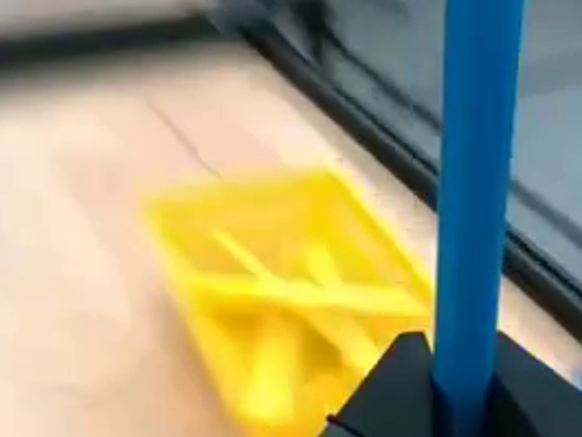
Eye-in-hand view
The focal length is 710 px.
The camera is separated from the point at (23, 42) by 24.2 in.
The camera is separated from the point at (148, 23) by 26.2 in.
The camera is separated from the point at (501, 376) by 3.3 in.
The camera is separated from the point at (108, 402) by 13.8 in.
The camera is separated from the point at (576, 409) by 2.9 in.
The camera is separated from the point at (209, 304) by 15.2 in.
